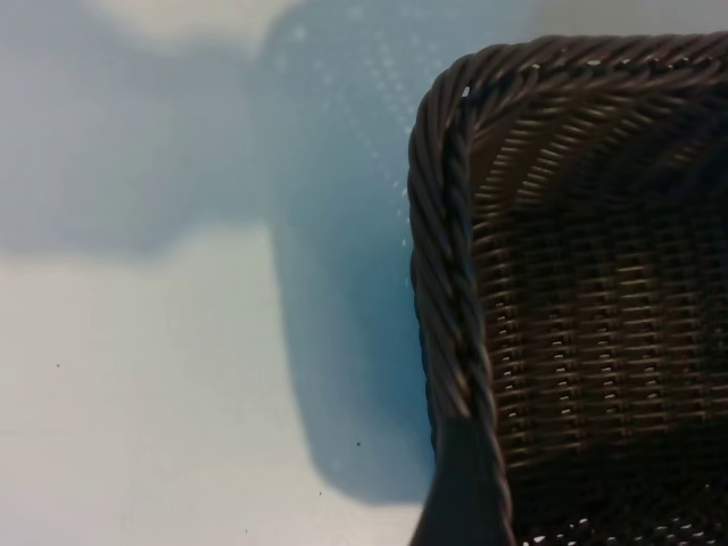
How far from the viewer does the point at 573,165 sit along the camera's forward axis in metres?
0.211

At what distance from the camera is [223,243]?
0.209m

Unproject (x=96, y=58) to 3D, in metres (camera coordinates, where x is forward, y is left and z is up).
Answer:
(0.202, 0.094, 0.068)

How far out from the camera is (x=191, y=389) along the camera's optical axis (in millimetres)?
202

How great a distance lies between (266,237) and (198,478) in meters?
0.086

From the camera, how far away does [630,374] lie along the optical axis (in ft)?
0.763

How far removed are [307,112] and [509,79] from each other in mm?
91

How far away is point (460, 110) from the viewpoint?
0.491ft

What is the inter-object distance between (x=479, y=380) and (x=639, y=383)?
0.398 ft

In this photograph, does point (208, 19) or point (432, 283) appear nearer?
point (432, 283)

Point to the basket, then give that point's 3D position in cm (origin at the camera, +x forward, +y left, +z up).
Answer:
(449, 284), at (14.6, -2.0, -0.7)

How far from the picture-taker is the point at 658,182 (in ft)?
0.765

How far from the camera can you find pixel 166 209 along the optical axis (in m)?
0.204

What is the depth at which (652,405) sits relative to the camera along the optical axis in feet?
0.764

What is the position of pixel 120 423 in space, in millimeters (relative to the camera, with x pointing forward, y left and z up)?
(195, 83, -55)

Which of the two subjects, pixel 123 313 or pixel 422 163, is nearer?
pixel 422 163

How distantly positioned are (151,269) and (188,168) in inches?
1.46
